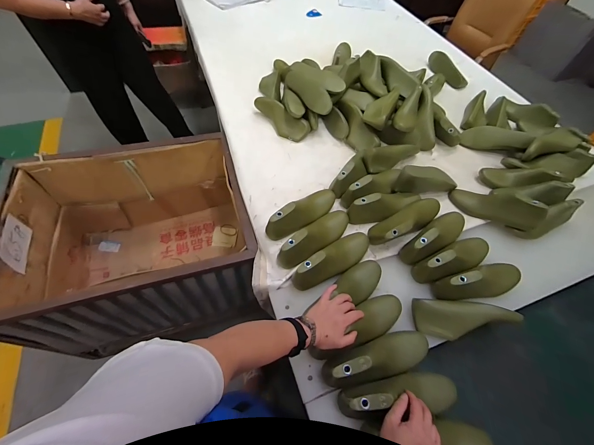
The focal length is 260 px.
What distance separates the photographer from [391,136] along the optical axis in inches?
37.68

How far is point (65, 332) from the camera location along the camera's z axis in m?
0.749

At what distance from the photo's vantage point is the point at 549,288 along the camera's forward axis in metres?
0.743

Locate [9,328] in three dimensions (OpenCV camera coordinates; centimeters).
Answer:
(-71.8, 26.4, 65.7)

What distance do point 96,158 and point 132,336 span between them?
0.642 metres

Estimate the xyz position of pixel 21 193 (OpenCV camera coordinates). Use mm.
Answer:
(-870, -93, 832)

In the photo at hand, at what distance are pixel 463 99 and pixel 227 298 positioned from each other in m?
1.316

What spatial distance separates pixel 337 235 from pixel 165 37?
2.090 meters

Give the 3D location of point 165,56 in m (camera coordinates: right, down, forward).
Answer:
(-0.965, -1.223, 1.934)

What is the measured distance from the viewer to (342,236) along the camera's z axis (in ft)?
2.428

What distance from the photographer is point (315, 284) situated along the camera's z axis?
0.637m

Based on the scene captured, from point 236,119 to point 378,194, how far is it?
2.021 feet

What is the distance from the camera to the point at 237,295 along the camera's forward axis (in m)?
0.984

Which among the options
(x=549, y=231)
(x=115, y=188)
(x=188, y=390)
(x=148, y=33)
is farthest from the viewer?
(x=148, y=33)

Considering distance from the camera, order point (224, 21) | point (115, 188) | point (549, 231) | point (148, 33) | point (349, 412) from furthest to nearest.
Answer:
point (148, 33) → point (224, 21) → point (115, 188) → point (549, 231) → point (349, 412)

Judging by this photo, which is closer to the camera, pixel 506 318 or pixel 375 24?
pixel 506 318

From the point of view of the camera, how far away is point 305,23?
1517 mm

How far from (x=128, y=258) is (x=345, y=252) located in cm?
99.7

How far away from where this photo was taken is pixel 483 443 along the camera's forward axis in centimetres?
49.5

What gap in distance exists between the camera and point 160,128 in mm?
1727

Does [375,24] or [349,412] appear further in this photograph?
[375,24]

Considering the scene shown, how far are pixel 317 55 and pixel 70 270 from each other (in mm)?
1470

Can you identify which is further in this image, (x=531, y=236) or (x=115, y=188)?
(x=115, y=188)
